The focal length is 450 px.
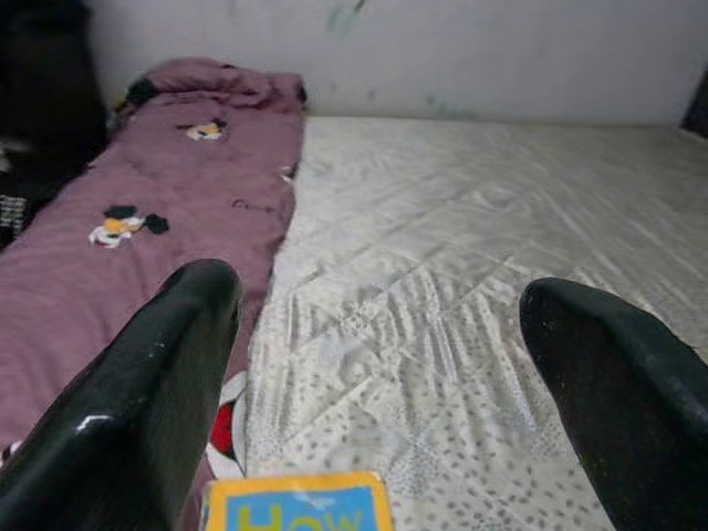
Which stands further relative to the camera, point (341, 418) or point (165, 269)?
point (165, 269)

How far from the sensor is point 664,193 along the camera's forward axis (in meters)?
1.071

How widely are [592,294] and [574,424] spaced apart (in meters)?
0.024

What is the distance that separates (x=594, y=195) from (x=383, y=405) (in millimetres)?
796

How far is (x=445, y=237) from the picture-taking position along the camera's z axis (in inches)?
32.97

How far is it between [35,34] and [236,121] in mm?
443

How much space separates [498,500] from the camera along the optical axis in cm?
43.7

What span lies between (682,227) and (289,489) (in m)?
0.942

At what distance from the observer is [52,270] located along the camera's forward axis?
0.666 m

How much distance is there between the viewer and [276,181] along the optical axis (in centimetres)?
92.5

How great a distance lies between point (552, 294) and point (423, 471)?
42.2 centimetres

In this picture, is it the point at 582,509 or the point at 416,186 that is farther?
the point at 416,186

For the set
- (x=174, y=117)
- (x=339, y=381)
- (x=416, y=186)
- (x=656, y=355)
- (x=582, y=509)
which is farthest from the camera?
(x=174, y=117)

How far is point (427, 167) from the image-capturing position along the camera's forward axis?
1.104 meters

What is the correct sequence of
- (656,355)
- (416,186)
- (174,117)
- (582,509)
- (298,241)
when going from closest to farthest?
(656,355), (582,509), (298,241), (416,186), (174,117)

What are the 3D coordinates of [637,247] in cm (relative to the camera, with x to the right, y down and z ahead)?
(53.4, -3.6, 84.7)

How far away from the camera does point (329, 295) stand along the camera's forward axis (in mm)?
681

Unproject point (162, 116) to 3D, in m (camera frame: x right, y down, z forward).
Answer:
(-0.512, -0.396, 1.188)

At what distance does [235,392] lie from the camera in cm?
49.7

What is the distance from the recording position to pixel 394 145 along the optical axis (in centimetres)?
122.4

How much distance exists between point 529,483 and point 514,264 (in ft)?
1.318

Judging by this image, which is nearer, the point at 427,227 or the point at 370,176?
the point at 427,227

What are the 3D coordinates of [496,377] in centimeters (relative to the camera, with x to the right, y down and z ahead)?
(17.6, 14.0, 56.4)
